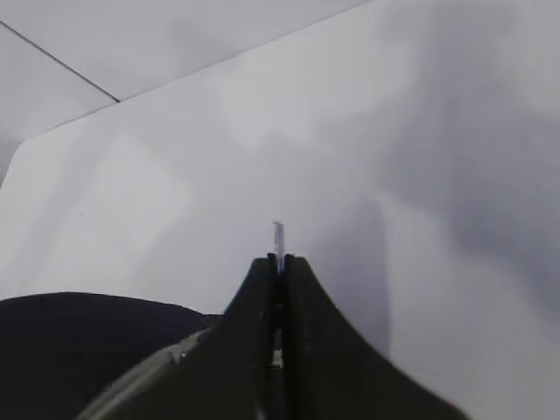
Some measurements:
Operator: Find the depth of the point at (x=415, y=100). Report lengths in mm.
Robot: About 350 millimetres.
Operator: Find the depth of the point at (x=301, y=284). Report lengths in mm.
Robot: About 98 millimetres.
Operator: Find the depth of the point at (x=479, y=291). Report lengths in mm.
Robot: About 265 millimetres.
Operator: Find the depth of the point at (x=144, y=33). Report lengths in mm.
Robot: About 492 millimetres.
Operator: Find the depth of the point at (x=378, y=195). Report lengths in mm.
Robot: About 330 millimetres.
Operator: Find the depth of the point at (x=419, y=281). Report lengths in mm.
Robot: About 287 millimetres.
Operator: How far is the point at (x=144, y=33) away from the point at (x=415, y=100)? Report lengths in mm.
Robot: Around 318 millimetres, point to point.
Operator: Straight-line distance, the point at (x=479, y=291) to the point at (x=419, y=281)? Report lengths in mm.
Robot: Approximately 37 millimetres.
